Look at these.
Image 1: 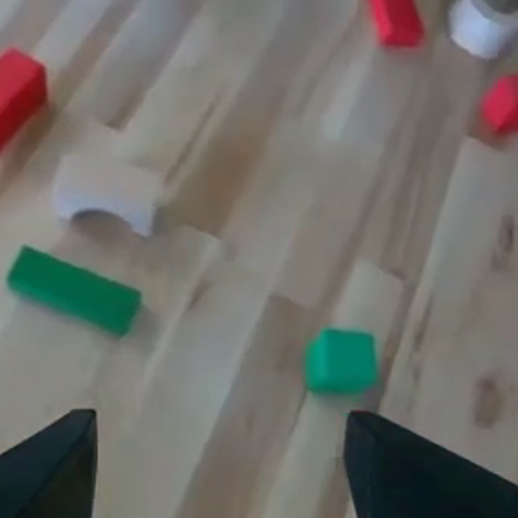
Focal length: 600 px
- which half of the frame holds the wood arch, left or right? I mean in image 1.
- left
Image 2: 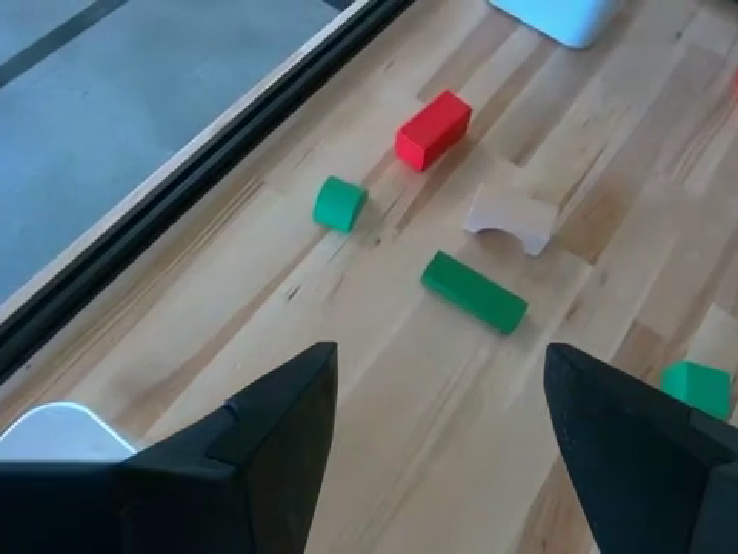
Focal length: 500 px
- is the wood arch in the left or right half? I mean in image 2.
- right
